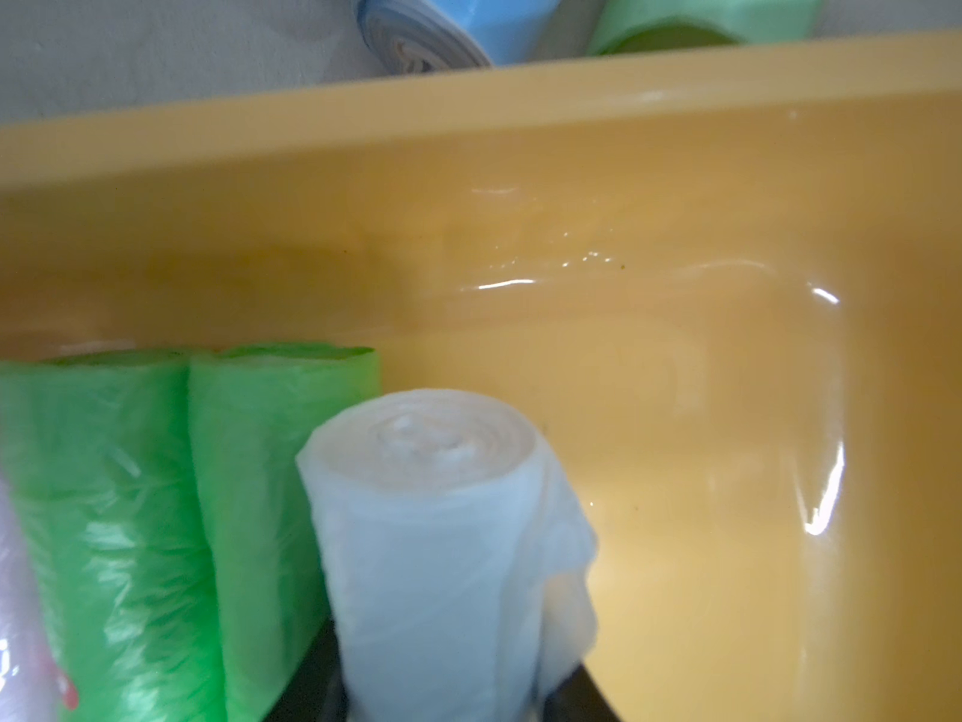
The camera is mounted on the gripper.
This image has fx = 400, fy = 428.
Query: Suppose the light green roll at (695,26) and a cup placed at the exact middle of the image trade positions. Which way does the light green roll at (695,26) travel, left or right?
Result: left
Query: Seen by the camera, which item is not farther left, the light green roll at (695,26) or the blue roll at (422,36)?
Result: the light green roll
